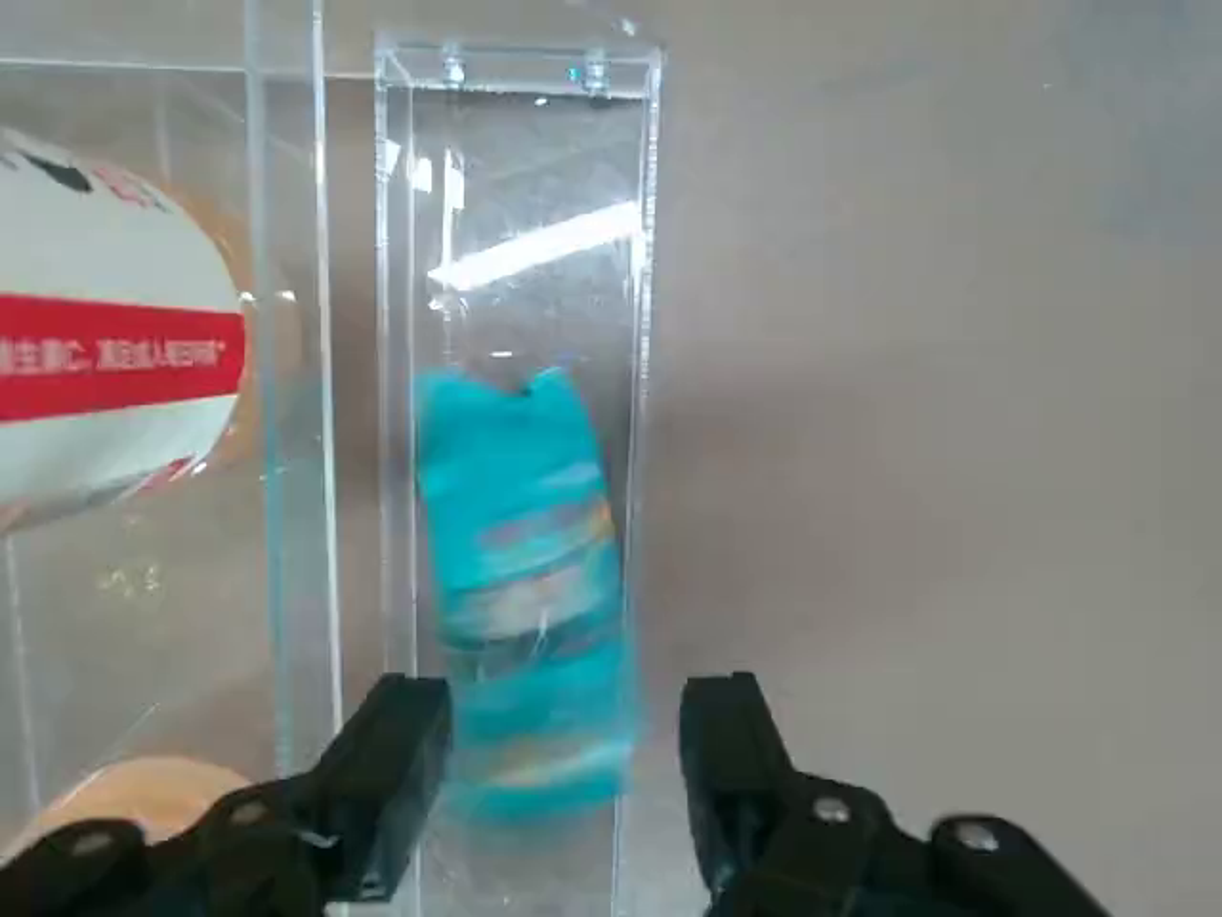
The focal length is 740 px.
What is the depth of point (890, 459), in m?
0.245
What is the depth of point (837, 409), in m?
0.242
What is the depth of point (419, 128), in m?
0.222
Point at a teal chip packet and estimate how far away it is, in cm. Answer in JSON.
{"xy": [524, 545], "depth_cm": 19.0}
